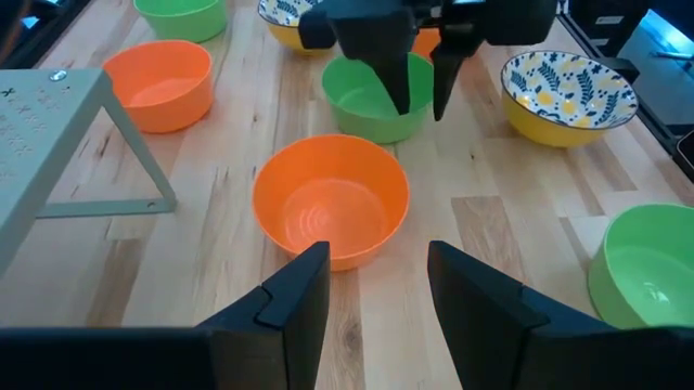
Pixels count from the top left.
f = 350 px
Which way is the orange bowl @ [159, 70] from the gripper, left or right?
Left
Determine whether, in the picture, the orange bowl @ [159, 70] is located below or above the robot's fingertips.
Above
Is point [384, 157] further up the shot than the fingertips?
Yes
